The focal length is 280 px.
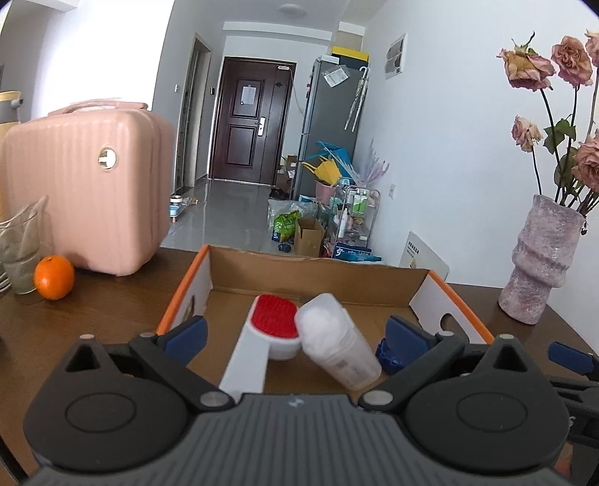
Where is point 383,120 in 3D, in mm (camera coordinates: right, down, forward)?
(676, -1013, 1967)

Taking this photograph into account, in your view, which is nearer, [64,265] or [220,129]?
[64,265]

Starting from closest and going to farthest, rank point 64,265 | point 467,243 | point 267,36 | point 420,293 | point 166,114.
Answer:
point 64,265 < point 420,293 < point 467,243 < point 166,114 < point 267,36

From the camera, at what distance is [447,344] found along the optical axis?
0.09 meters

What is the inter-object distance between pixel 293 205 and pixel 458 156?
70.71 inches

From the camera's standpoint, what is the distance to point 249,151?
429.7 cm

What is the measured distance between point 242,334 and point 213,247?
0.16m

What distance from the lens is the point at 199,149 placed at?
12.018 ft

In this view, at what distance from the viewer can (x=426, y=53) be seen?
1.24 metres

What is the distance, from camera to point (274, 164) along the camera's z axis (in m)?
4.40

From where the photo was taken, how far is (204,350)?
27.2 centimetres

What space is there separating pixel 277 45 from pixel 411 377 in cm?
476.8

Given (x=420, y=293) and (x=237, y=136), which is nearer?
(x=420, y=293)

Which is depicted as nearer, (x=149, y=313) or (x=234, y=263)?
(x=149, y=313)

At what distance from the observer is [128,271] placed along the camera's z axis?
338 millimetres

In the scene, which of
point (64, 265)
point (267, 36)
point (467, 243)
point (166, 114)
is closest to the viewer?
point (64, 265)

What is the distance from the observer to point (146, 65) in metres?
1.84

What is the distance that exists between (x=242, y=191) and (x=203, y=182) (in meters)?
0.71

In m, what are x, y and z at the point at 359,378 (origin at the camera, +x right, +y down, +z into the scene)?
(0.055, 0.114, 0.225)

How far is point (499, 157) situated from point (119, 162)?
107.5cm

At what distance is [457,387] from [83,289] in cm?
42.2

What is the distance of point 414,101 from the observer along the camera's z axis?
4.688ft

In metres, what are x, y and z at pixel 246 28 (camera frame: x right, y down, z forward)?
(-0.769, -3.350, 3.229)
